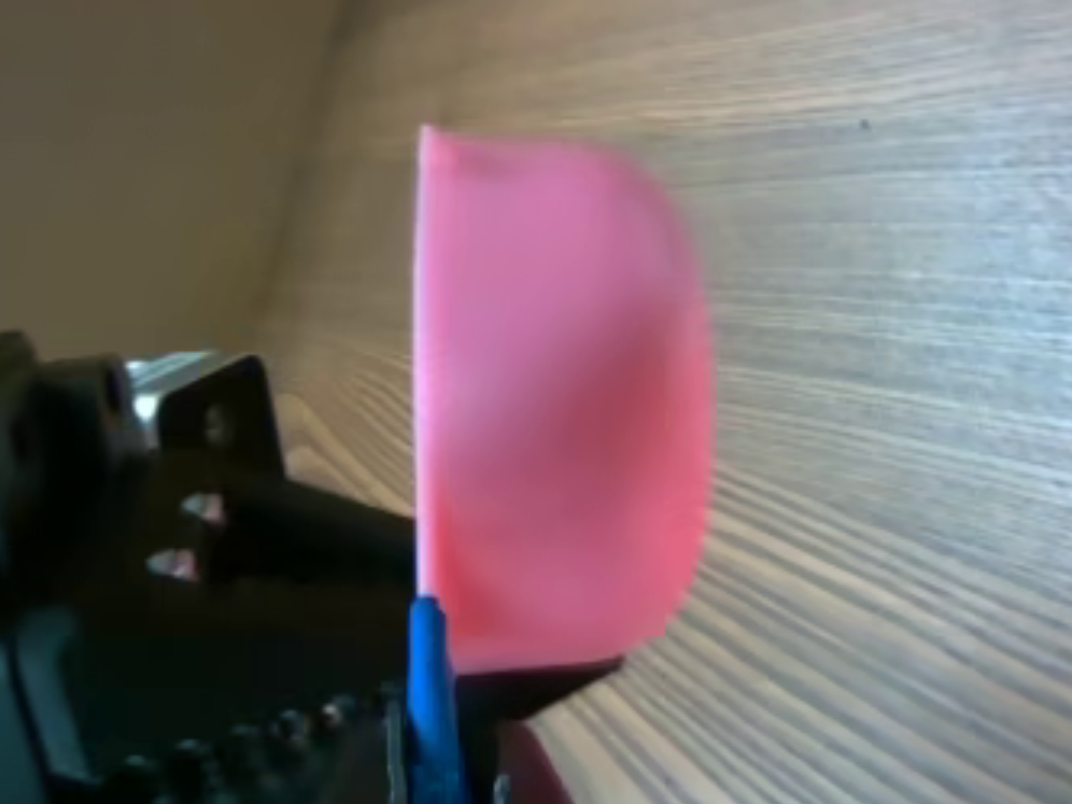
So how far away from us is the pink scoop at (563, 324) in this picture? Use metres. Close to 0.122 m.
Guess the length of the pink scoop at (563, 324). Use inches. Around 2.5 in, longest side.
